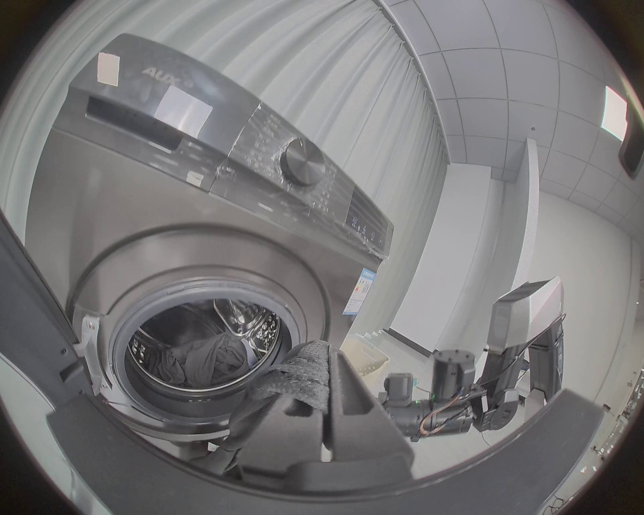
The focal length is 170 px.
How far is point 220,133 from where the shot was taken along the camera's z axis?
13.4 cm

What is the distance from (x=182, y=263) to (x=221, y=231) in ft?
0.194

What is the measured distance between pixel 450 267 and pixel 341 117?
227.5cm

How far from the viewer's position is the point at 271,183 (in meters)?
0.185

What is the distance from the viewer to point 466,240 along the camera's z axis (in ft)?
6.593

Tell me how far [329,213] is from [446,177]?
124.86 inches

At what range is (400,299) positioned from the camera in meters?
2.267

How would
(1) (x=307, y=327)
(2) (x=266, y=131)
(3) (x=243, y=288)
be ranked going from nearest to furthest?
1. (2) (x=266, y=131)
2. (3) (x=243, y=288)
3. (1) (x=307, y=327)

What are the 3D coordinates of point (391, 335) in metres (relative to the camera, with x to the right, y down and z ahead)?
(1.023, 1.151, 2.315)

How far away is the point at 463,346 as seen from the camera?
180.9cm

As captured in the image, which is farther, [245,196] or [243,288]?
[243,288]

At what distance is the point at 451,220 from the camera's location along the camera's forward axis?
217.1cm

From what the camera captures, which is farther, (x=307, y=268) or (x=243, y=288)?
(x=307, y=268)

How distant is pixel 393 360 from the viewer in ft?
5.145

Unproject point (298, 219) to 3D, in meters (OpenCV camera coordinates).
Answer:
(-0.032, -0.050, 0.230)

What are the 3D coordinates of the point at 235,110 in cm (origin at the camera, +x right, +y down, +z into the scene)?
(-9.1, -15.4, 13.8)

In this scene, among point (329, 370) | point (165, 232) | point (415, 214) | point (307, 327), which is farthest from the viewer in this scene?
point (415, 214)

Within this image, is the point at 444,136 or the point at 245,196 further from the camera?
the point at 444,136

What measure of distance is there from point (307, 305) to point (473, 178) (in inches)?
129.01

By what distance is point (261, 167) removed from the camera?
17.2 cm

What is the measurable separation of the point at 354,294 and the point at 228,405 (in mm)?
385

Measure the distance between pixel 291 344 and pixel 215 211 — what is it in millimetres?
263

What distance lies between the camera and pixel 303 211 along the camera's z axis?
22.9cm
